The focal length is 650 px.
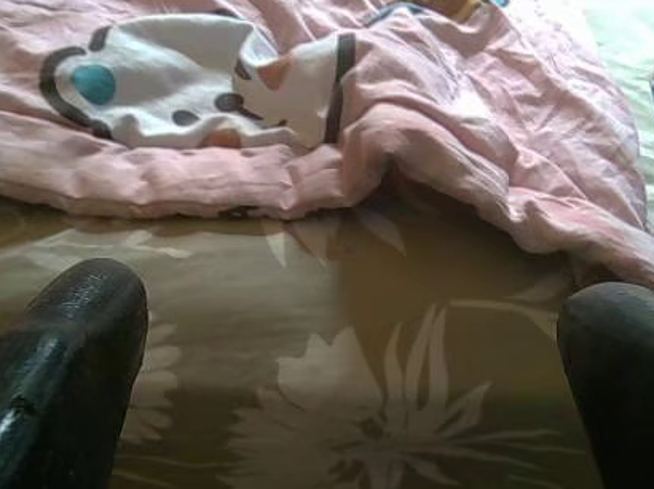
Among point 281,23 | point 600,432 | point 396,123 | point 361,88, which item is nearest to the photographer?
point 600,432

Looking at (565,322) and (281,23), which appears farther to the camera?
(281,23)

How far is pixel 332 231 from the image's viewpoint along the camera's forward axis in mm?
348

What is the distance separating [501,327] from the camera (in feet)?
1.06

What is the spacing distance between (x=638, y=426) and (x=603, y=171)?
0.30m

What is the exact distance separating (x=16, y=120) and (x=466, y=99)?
0.866ft

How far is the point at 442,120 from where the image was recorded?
1.103 feet

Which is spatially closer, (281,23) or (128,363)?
(128,363)

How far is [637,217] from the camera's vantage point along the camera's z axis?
13.18 inches

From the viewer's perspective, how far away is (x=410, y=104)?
13.27 inches

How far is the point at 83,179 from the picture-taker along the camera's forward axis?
0.35 meters

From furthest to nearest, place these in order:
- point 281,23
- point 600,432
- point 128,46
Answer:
point 281,23, point 128,46, point 600,432

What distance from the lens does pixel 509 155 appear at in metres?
0.35

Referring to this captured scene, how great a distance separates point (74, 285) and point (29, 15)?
400mm

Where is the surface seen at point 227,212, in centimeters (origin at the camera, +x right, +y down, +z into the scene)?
(-5.5, -1.7, 35.1)

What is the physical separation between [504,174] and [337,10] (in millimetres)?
222

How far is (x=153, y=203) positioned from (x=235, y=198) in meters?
0.04

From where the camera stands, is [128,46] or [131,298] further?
[128,46]

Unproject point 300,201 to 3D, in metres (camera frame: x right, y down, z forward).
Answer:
(-0.015, -0.023, 0.348)

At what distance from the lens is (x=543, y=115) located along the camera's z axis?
0.39m

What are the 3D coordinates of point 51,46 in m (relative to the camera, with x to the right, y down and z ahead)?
(-0.167, -0.120, 0.388)

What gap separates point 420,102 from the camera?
0.34 m

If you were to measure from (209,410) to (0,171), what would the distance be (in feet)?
0.56
